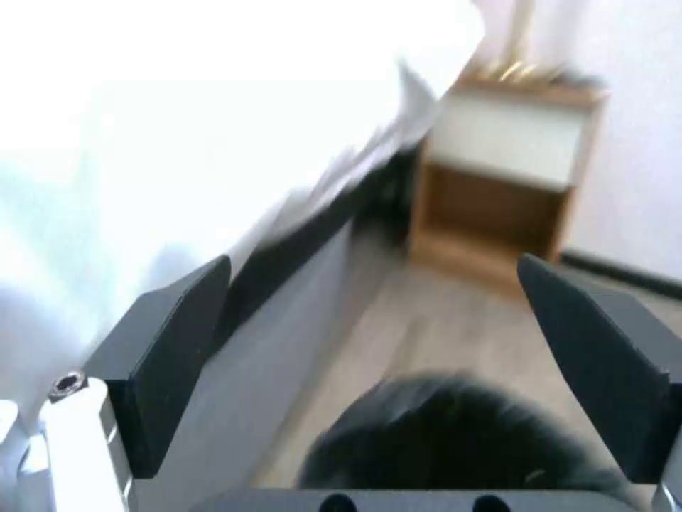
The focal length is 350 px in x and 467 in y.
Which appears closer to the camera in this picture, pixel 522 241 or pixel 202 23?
pixel 202 23

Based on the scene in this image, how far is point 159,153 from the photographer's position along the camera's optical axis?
251 mm

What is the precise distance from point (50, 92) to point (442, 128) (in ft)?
2.872

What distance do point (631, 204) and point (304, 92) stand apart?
1.139 metres

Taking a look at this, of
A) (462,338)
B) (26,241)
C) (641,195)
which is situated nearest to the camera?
(26,241)

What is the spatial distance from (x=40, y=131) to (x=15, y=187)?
0.084ft

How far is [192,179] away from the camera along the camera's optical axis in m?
0.277

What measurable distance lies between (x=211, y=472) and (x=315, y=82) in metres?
0.409

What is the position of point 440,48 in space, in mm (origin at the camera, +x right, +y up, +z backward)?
(189, 308, -678)

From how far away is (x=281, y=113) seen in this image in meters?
0.378

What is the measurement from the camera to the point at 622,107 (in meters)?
1.013

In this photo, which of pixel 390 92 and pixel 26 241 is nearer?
pixel 26 241

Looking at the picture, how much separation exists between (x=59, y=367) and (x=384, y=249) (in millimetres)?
1020

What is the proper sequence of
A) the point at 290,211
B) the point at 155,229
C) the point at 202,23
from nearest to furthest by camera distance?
the point at 155,229, the point at 202,23, the point at 290,211

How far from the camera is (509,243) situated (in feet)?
3.744

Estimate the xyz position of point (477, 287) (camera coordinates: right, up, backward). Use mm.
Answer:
(398, -65, -1034)

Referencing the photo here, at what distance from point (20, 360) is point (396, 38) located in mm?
673

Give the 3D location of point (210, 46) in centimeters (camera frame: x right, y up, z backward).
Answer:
(-11.4, 13.6, -29.6)

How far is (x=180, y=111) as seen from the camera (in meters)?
0.266

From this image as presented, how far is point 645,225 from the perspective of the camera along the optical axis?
1063 millimetres

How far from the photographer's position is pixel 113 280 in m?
0.228

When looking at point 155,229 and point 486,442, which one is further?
point 486,442

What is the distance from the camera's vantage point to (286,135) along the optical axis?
15.19 inches
